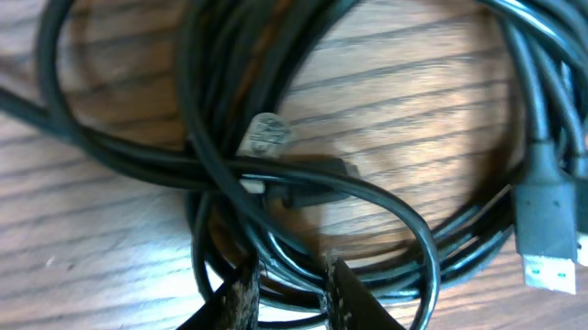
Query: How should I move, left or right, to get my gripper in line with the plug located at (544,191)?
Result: right
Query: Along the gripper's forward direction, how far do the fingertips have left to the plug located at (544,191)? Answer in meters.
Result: 0.008 meters
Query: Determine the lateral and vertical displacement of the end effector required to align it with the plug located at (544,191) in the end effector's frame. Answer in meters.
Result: 0.078 meters right, then 0.025 meters up
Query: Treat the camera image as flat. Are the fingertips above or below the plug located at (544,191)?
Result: below
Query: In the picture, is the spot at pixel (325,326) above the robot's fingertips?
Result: no
